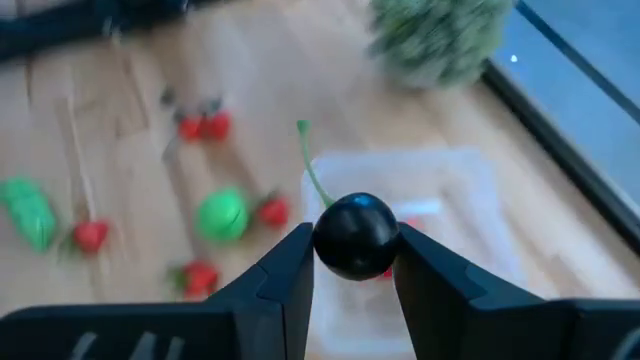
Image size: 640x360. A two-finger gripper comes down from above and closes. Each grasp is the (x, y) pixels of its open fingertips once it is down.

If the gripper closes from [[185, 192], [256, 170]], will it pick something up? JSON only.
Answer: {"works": false, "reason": "misses"}

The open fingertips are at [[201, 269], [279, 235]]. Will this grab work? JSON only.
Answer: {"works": false, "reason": "misses"}

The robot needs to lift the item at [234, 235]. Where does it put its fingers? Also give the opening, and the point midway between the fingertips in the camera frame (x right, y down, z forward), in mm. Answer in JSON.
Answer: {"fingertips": [[200, 244], [255, 200]], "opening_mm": 69, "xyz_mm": [-97, 40, 327]}

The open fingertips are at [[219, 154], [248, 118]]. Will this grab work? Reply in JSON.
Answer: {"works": false, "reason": "slips"}

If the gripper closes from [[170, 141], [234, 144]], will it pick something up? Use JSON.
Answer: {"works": false, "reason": "slips"}

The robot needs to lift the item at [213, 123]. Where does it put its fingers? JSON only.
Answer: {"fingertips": [[173, 136], [240, 119]]}

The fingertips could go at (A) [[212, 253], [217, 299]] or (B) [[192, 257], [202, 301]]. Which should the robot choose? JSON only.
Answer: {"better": "B", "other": "slips"}

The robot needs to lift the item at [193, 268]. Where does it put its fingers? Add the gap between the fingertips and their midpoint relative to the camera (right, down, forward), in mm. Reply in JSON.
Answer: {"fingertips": [[195, 255], [198, 306]], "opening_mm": 49, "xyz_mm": [-123, 94, 311]}

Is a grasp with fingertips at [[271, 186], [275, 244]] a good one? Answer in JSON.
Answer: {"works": true}

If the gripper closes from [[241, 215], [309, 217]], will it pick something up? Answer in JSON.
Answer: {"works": false, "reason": "blocked"}

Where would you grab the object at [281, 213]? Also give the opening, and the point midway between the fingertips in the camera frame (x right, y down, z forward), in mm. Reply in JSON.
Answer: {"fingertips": [[268, 241], [279, 188]], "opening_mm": 59, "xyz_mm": [-53, 33, 340]}

